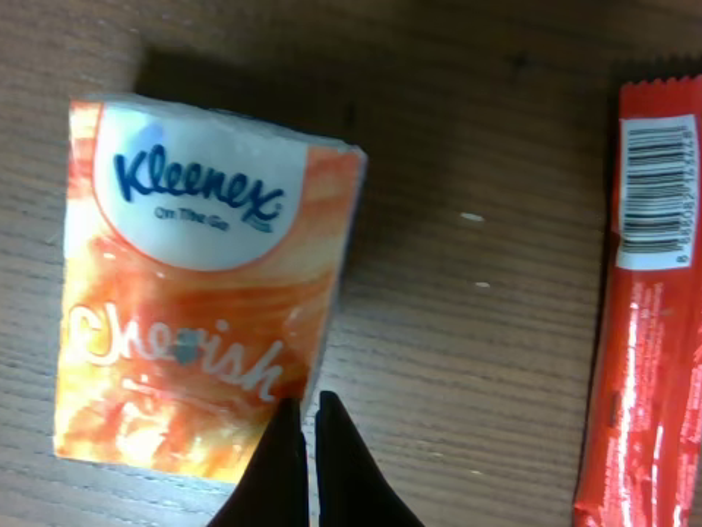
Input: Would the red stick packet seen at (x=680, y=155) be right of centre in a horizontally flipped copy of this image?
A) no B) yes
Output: A)
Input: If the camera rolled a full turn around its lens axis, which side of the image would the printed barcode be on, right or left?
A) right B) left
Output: A)
